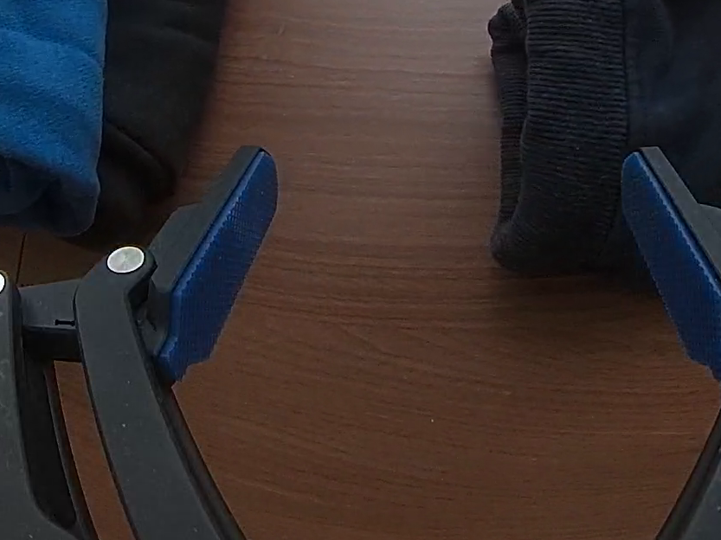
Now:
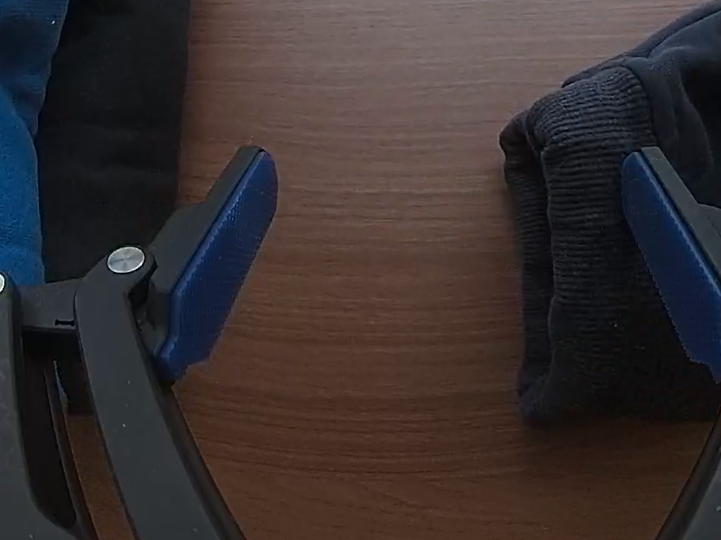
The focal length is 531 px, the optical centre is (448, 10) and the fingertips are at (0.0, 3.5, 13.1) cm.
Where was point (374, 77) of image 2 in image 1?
out of view
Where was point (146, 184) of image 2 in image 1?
[194, 46]
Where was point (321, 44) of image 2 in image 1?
out of view
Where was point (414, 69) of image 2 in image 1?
out of view
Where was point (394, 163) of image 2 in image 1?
[400, 49]
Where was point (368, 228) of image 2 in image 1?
[372, 98]
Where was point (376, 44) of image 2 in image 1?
out of view
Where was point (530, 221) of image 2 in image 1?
[510, 94]
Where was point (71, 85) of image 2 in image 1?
out of view
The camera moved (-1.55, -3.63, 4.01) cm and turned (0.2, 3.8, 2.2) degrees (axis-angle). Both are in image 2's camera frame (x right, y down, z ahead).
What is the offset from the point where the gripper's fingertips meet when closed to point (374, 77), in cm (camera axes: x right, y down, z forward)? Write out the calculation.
In image 1: out of view, so can't triangulate
Depth ≈ 20.0 cm
Right of the camera = (x - centre x) * depth / focal length = (374 - 448) * 20.0 / 531 = -2.8 cm
Down from the camera = (y - centre y) * depth / focal length = (77 - 10) * 20.0 / 531 = 2.5 cm
From the fingertips = (right, down, depth) - fingertips = (-2.8, 2.5, 20.0) - (0.0, 3.5, 13.1) = (-2.8, -1.0, 6.9) cm
Between the fingers? no
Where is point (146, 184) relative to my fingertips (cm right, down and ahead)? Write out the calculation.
In image 1: (194, 46)
Lens distortion: too large to triangulate
Depth ≈ 14.4 cm
Right of the camera ≈ -9.7 cm
Down from the camera ≈ 5.6 cm
From the fingertips = (right, down, depth) - fingertips = (-9.7, 5.6, 14.4) - (0.0, 3.5, 13.1) = (-9.7, 2.1, 1.3) cm
Between the fingers? no
